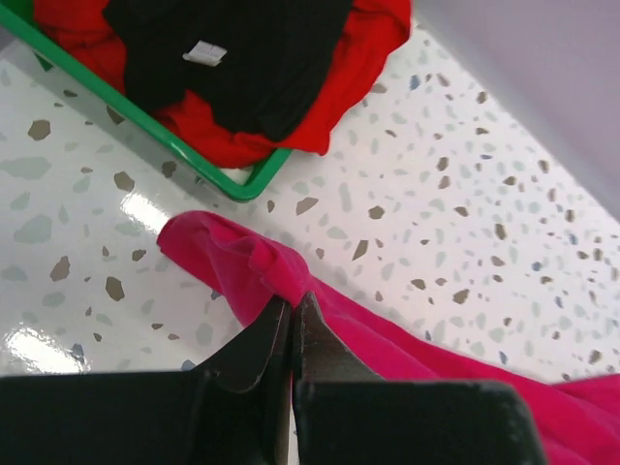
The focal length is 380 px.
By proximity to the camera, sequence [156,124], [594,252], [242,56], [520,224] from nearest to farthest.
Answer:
1. [156,124]
2. [242,56]
3. [520,224]
4. [594,252]

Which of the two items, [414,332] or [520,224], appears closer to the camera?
[414,332]

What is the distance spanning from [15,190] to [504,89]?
553 mm

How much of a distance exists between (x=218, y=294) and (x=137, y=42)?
0.219m

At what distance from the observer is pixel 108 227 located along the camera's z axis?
1.038 feet

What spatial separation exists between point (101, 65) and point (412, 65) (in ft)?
1.093

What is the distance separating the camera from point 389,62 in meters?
0.441

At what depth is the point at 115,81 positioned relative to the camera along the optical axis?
0.309m

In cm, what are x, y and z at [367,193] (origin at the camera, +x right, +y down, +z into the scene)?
(5.5, -4.6, 40.7)

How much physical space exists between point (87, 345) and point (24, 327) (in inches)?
1.82

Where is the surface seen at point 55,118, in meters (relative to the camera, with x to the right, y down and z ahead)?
(-0.219, -0.098, 0.314)

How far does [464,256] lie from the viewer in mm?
440

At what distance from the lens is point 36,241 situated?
0.975ft

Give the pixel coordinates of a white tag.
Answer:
[204, 53]

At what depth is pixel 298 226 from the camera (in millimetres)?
375

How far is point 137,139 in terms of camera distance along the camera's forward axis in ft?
1.095

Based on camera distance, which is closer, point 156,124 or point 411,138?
point 156,124

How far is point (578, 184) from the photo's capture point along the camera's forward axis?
0.527 metres
